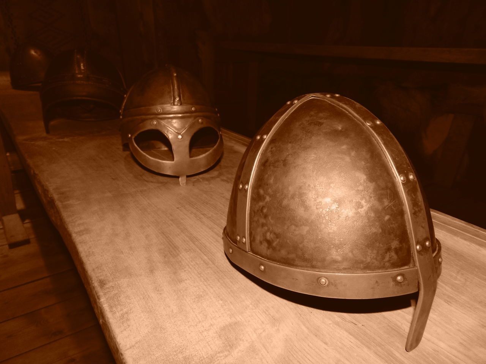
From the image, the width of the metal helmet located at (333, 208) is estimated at 235 millimetres.
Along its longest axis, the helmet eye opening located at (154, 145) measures 91 millimetres.
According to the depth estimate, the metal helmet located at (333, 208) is 373 millimetres from the camera.
